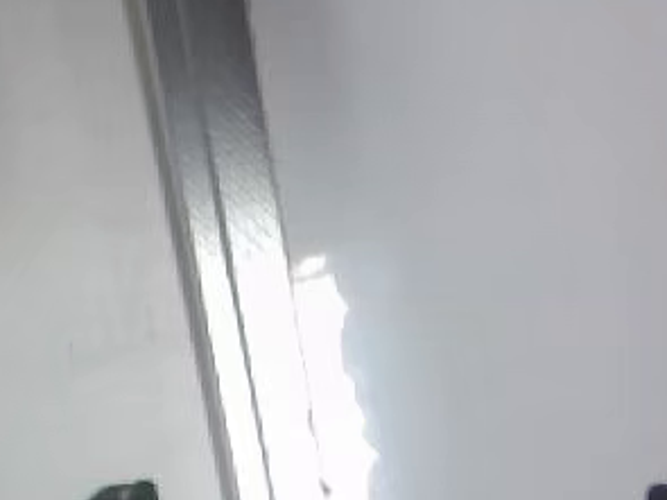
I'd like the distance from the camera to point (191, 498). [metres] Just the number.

0.226

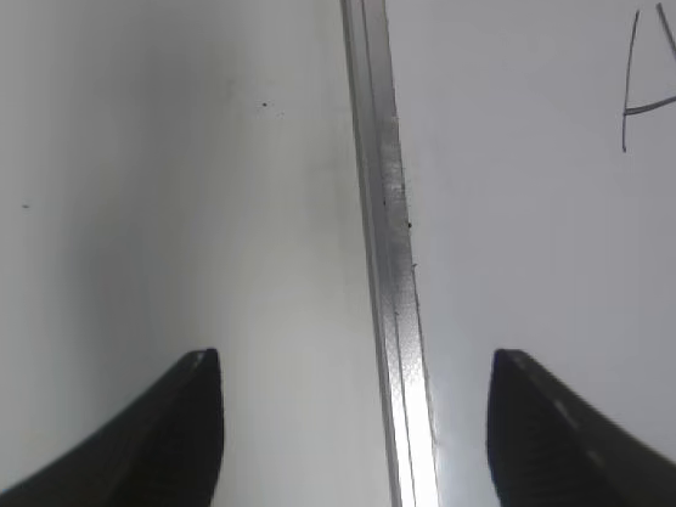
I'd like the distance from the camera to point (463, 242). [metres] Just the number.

0.284

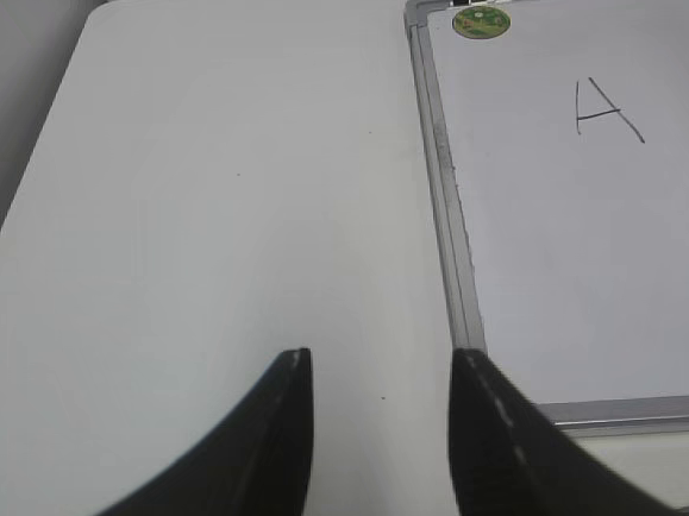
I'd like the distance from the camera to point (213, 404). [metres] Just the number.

0.369

